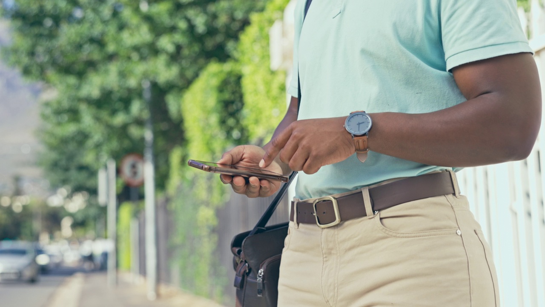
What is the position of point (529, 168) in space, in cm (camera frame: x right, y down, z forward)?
(111, 6, 269)

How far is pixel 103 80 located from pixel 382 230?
40.6ft

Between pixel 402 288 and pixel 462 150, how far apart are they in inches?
13.8

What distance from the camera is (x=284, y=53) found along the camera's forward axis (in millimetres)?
5734

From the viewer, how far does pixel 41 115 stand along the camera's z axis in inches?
599

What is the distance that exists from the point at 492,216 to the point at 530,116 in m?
1.82

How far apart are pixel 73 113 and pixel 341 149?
14.2 meters

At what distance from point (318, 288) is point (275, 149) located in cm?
38

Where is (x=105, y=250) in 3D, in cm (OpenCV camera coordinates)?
(-1057, 615, 3928)

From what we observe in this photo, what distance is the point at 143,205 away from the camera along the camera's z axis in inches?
852

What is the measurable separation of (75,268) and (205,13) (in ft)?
113

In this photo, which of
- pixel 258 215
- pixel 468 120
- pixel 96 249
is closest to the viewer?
pixel 468 120

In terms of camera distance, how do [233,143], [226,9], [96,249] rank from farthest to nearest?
[96,249] → [226,9] → [233,143]

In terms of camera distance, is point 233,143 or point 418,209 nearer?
point 418,209

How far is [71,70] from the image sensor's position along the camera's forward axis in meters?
14.2

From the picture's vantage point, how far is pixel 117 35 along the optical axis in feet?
41.8

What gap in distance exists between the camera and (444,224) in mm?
1437

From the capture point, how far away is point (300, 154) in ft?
4.63

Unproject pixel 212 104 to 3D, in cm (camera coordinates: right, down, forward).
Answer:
(-96, -78, 989)

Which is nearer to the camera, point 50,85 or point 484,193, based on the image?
point 484,193

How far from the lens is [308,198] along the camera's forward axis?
1734 mm

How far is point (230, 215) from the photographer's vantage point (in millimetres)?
8445
